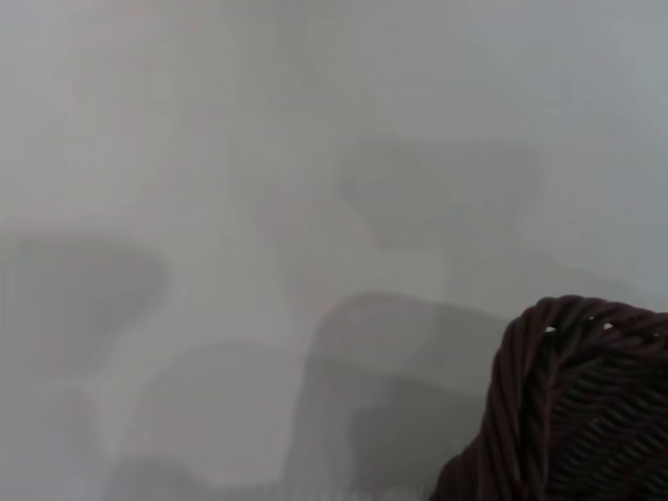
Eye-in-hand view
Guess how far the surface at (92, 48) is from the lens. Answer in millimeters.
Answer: Approximately 283 millimeters.
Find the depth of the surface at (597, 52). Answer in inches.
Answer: Approximately 13.6 inches.
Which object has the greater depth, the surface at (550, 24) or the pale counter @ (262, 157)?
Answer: The surface at (550, 24).
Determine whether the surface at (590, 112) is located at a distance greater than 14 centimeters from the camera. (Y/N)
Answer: Y.
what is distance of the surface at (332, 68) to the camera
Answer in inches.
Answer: Approximately 12.1 inches.
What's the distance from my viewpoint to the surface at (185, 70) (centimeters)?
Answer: Approximately 29.0 centimeters.
